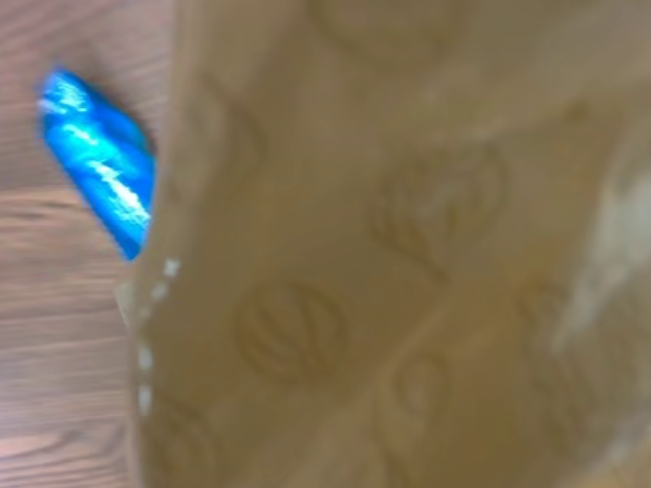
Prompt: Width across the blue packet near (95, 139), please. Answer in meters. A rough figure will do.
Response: 0.04 m

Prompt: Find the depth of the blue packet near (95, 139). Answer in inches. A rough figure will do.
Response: 9 in

